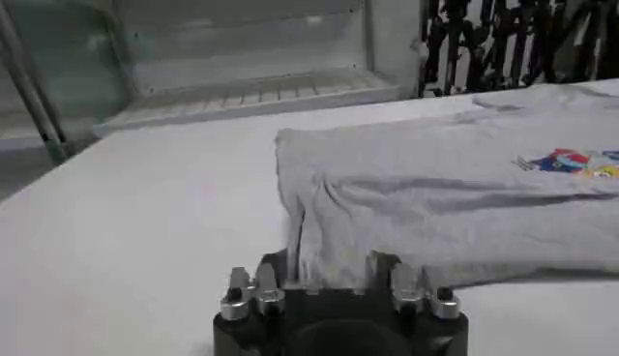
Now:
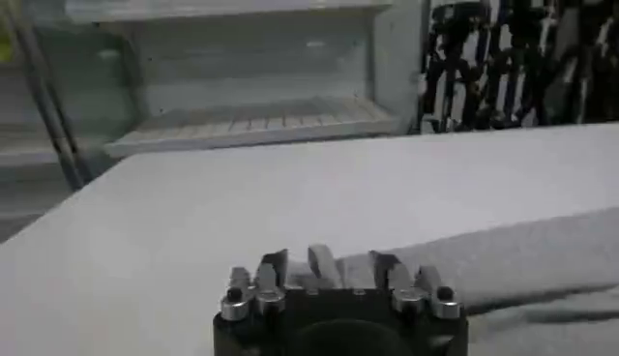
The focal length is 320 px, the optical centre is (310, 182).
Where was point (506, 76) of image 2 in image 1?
[513, 38]
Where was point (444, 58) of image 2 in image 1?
[447, 21]
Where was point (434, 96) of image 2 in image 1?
[437, 62]
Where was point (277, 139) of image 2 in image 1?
[272, 114]
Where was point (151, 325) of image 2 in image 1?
[118, 307]
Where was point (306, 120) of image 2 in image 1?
[302, 93]
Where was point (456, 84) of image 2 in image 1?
[460, 48]
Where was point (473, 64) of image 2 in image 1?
[478, 24]
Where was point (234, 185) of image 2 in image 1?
[221, 156]
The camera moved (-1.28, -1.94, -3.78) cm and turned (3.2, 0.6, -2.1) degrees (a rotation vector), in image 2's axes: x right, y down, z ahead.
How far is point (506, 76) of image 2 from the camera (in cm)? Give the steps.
Match in image 1: (513, 38)
Lens distortion: small
Corrected for the turn = (513, 38) rotated by (-3.2, -0.6, 2.1) degrees = (509, 67)
Parallax in y = 67 - 76 = -9 px, too small to triangulate
Estimated depth ≈ 116.9 cm
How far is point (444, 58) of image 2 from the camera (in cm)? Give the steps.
Match in image 1: (447, 21)
Lens distortion: small
Corrected for the turn = (447, 21) rotated by (-3.2, -0.6, 2.1) degrees = (445, 48)
Parallax in y = 48 - 58 = -10 px
Pixels from centre = 48 - 182 = -134 px
Depth = (focal length * move down - pixels from centre * move ahead) / parallax = (320 * (-1.94) - (-134) * (-3.78)) / (-10) = (-620.8 - 506.52) / (-10) = -1127.32 / (-10) = 112.7 cm
